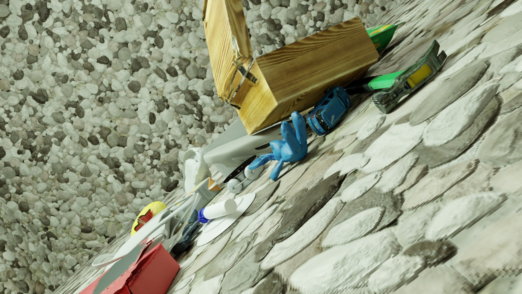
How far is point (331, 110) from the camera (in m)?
0.67
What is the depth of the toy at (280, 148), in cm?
64.6
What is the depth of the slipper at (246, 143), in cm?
91.3
